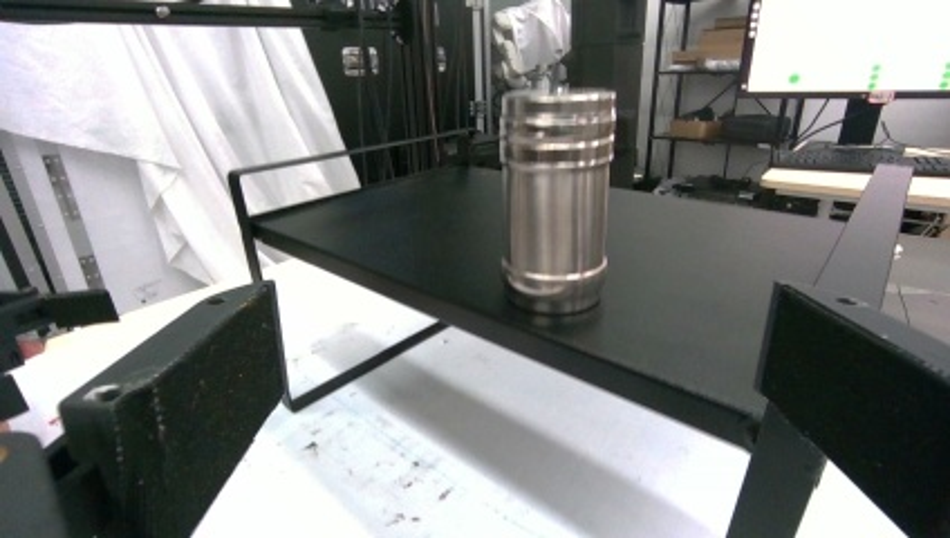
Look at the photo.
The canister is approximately 3.6 centimetres in width.
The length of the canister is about 7.8 centimetres.
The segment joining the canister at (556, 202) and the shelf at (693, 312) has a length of 6.9 centimetres.
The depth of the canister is 16.8 centimetres.
